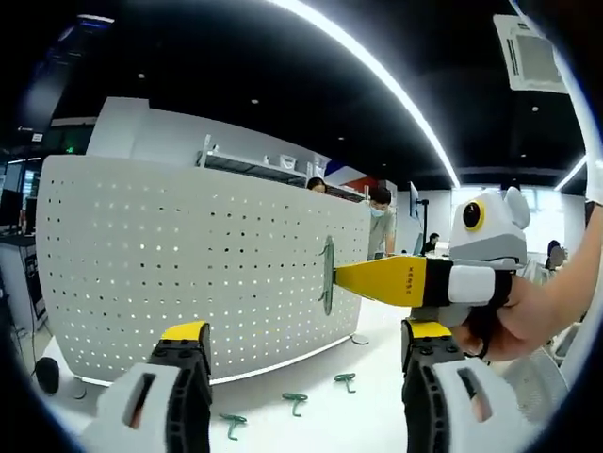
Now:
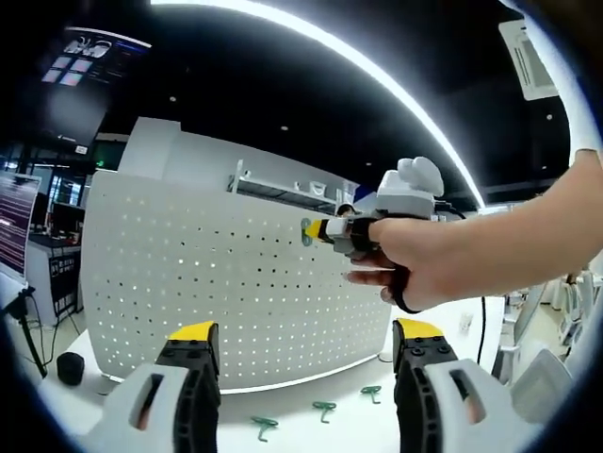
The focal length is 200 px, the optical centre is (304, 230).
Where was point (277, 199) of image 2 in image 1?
[248, 174]
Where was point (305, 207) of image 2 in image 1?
[278, 181]
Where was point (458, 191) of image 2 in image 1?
[431, 169]
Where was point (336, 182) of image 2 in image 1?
[307, 156]
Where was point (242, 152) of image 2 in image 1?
[212, 127]
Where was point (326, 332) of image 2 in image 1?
[302, 313]
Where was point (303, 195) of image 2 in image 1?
[274, 169]
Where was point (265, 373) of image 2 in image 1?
[238, 361]
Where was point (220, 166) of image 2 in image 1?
[190, 142]
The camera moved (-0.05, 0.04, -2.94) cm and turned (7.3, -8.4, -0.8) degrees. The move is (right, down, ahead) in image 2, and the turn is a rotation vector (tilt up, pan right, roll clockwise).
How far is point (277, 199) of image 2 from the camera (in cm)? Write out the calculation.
Match in image 1: (248, 174)
Lens distortion: small
Without the rotation = (248, 174) rotated by (-7.3, 8.4, 0.8) degrees = (280, 201)
Disparity in x = 280 − 277 = 3 px, too small to triangulate
Estimated depth ≈ 303.2 cm
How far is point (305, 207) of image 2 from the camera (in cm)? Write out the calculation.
Match in image 1: (278, 181)
Lens distortion: small
Without the rotation = (278, 181) rotated by (-7.3, 8.4, 0.8) degrees = (308, 208)
Disparity in x = 308 − 305 = 3 px, too small to triangulate
Estimated depth ≈ 333.7 cm
